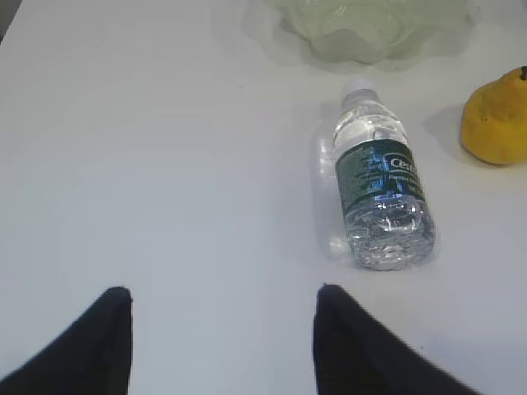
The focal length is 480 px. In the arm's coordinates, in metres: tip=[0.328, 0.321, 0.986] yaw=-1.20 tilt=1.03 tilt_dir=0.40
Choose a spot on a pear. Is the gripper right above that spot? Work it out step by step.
Pear: pixel (496, 122)
Spot straight below the gripper: below the picture
Error right in the picture ≈ 0.210 m
Error up in the picture ≈ 0.232 m
Picture right, in the arm's axes = (cos(yaw), sin(yaw)) = (cos(-1.20), sin(-1.20)) = (0.362, -0.932)
Picture up, in the arm's axes = (-sin(yaw), cos(yaw)) = (0.932, 0.362)
Move = error right * picture right + error up * picture up = 0.210 * (0.362, -0.932) + 0.232 * (0.932, 0.362) = (0.292, -0.112) m
Goal = tip + move = (0.328, 0.321) + (0.292, -0.112) = (0.620, 0.209) m
Length of the move = sqrt(0.292^2 + (-0.112)^2) = 0.313 m
Lined up (within 0.02 m)? 0.313 >= 0.02, so no
